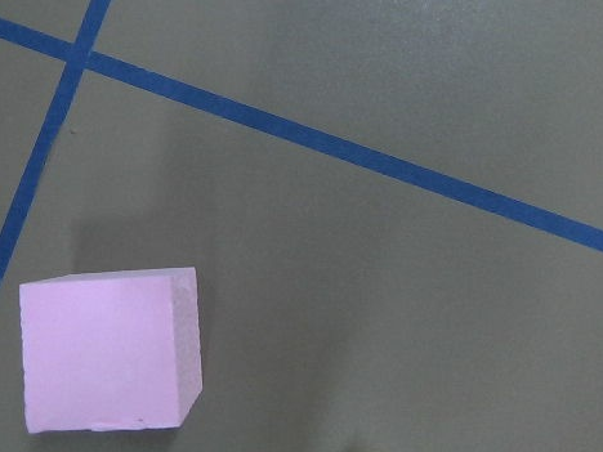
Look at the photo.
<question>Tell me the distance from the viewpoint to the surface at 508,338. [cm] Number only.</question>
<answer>30.2</answer>
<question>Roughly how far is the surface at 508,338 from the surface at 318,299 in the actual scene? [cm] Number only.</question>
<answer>9.5</answer>
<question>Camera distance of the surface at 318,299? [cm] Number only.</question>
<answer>30.0</answer>
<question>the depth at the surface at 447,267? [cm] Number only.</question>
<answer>30.2</answer>
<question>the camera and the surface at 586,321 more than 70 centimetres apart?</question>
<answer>No</answer>
